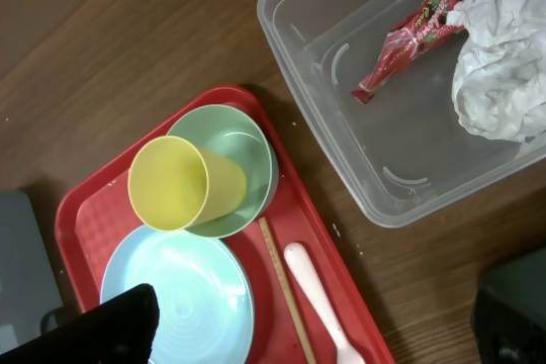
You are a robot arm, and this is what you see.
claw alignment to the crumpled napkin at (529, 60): Right by 16.4 cm / up by 5.1 cm
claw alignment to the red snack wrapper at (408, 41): Right by 7.9 cm / up by 6.4 cm
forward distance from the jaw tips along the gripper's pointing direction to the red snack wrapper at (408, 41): 23.0 cm
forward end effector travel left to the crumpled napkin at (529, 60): 19.5 cm
